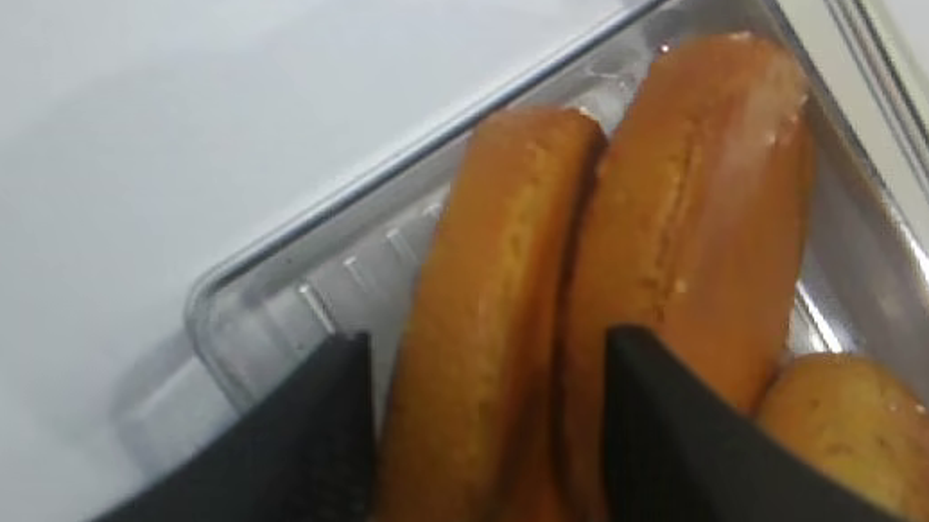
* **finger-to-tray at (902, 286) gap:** 132 millimetres
